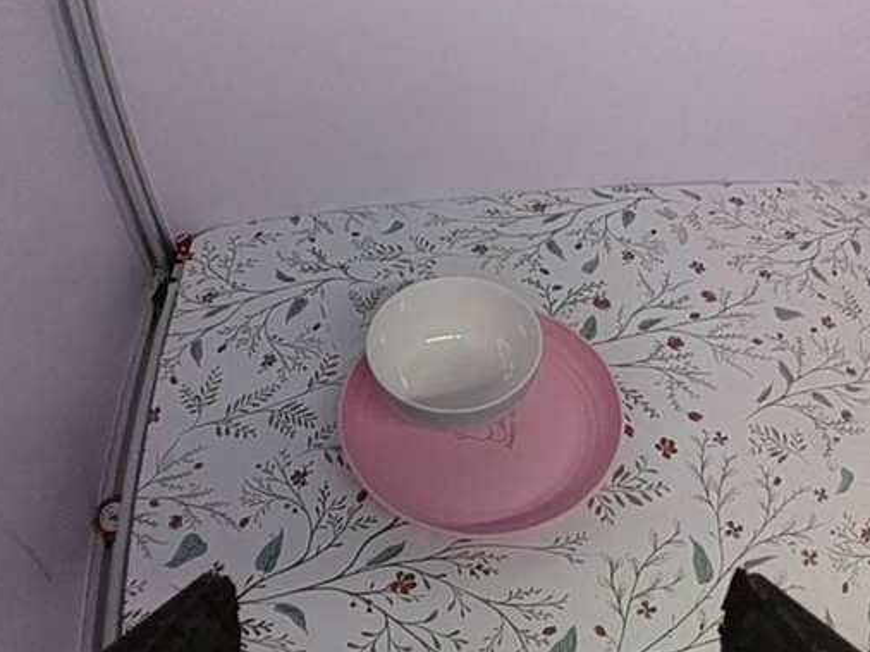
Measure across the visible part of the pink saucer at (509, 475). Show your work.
Real size ≈ 19.1 cm
Edge pixels: (352, 465), (620, 403)
Size in pixels = √((620 − 352)² + (465 − 403)²) = 275 px
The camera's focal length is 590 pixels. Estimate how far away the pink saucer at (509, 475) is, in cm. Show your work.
Depth = focal length × real size ÷ size in pixels = 590 × 19.1 ÷ 275 = 41.0 cm
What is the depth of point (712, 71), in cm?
53.9
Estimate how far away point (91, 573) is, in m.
0.361
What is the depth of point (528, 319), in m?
0.402
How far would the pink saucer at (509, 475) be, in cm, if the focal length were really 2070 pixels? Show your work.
Depth = focal length × real size ÷ size in pixels = 2070 × 19.1 ÷ 275 = 143.8 cm
